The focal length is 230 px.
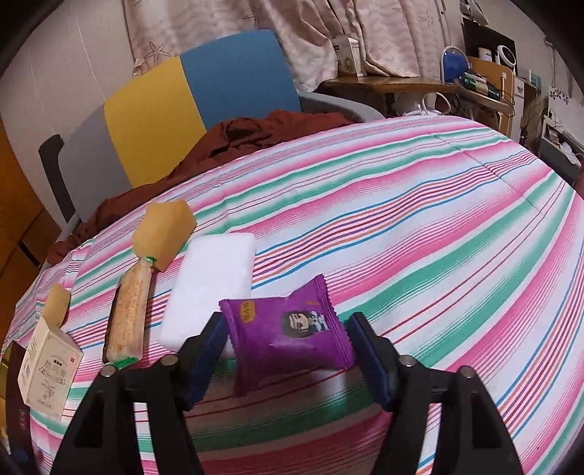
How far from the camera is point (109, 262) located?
0.790 ft

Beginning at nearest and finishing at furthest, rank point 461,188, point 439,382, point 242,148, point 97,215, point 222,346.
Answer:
point 439,382 → point 222,346 → point 461,188 → point 97,215 → point 242,148

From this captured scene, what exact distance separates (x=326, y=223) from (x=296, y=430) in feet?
0.506

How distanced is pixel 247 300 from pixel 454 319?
12.4 centimetres

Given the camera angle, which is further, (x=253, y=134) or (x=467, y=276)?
(x=253, y=134)

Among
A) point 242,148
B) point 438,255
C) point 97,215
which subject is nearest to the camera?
point 438,255

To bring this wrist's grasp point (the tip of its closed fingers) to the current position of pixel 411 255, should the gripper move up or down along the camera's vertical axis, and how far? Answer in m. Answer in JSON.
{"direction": "up", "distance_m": 0.037}

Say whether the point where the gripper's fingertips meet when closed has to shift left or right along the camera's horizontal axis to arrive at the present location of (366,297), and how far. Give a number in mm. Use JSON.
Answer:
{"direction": "right", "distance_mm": 49}

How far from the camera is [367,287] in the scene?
0.452 feet

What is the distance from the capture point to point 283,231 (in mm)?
193

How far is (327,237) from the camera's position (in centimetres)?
17.5

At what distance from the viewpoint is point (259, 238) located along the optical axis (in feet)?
0.640

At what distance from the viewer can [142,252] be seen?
196mm

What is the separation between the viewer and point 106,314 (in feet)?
0.582

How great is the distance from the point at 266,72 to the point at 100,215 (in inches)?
29.24

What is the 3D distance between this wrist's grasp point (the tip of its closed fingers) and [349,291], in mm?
43

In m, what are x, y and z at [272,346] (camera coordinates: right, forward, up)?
(-0.007, 0.099, -0.042)

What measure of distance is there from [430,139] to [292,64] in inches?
33.75

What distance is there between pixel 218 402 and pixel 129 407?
6.4 centimetres

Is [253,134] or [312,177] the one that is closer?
[312,177]

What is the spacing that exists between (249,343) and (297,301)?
1.36 inches

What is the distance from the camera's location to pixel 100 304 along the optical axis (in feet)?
0.622

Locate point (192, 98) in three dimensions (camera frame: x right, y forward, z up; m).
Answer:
(-0.344, 0.621, 0.578)

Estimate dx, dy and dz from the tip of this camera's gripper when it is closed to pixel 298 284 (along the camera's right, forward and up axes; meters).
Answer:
(0.007, 0.023, 0.017)

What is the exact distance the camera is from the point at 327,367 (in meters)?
0.108

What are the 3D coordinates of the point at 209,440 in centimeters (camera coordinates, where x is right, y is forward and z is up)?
(-4.4, 9.0, -10.5)

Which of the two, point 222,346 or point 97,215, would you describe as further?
point 97,215
